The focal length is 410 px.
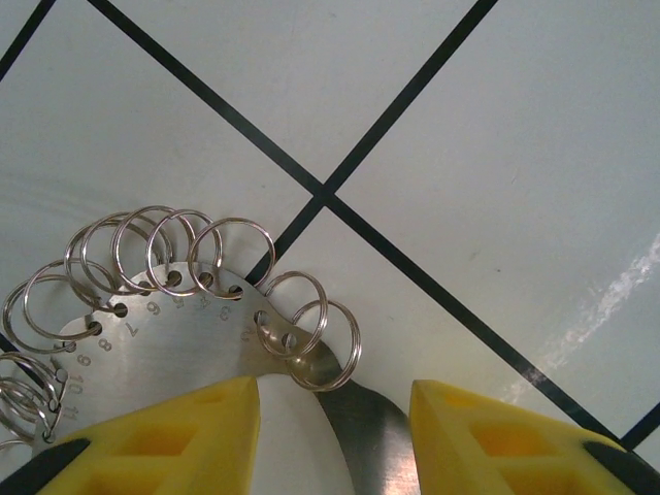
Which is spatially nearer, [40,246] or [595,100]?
[595,100]

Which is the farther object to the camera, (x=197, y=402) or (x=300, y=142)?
(x=300, y=142)

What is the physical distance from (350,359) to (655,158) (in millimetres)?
92

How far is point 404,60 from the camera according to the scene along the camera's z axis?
0.348ft

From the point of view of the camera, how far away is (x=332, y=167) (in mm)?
110

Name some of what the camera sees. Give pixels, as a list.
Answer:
- keyring [187,345]

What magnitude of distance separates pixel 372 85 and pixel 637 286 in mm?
84

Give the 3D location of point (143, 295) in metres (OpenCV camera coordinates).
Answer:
(-0.054, 0.013, 0.119)

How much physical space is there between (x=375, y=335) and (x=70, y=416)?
0.317 feet

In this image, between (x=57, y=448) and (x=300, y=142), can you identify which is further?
(x=300, y=142)

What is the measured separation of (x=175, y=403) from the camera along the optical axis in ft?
0.254

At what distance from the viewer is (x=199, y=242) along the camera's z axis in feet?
0.380

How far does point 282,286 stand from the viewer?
11.3 centimetres

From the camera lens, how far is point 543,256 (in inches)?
4.07

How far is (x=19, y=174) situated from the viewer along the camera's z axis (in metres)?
0.123

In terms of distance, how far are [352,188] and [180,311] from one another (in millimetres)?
60

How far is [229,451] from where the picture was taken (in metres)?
0.071

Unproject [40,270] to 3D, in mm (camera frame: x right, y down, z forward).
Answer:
(-88, 6, 123)
